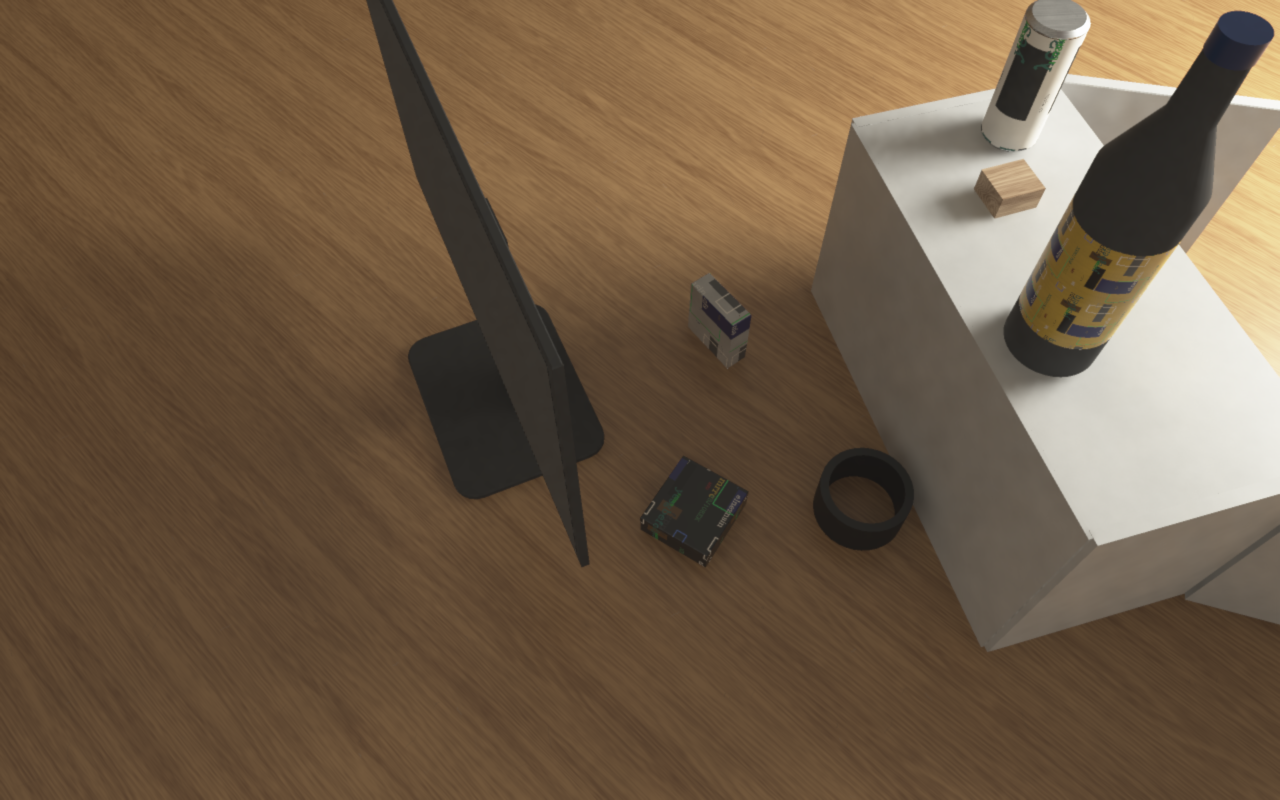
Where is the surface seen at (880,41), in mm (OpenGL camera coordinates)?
(350, 522, -1382)

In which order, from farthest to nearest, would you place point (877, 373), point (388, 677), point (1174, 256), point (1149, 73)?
point (1149, 73) > point (877, 373) > point (388, 677) > point (1174, 256)

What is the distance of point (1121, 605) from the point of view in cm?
90.5

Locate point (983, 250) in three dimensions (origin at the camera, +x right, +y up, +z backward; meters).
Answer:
(0.303, 0.132, -0.837)

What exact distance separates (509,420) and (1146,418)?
2.018 feet

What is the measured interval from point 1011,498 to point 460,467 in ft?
1.791

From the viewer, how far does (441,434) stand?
3.381ft

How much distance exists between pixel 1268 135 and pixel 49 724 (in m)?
1.312

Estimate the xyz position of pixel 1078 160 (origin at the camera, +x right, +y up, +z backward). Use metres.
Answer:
(0.413, 0.225, -0.894)

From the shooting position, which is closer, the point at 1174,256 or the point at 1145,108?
the point at 1174,256

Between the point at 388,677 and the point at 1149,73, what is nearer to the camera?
the point at 388,677

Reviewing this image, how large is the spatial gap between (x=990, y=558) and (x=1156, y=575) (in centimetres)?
14.1

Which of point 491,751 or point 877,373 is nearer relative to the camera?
point 491,751

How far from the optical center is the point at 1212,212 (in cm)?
105.1

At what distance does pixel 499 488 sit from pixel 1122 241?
627 millimetres

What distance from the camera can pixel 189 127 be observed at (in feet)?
4.249

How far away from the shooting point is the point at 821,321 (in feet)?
3.674

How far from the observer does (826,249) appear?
1.063 meters

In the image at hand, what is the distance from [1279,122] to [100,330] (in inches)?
50.98

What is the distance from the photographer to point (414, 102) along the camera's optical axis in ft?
2.626

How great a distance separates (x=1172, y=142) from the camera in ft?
1.914

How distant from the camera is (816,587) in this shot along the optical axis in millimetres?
948

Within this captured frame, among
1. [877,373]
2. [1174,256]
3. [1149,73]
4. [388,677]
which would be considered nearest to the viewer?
[1174,256]
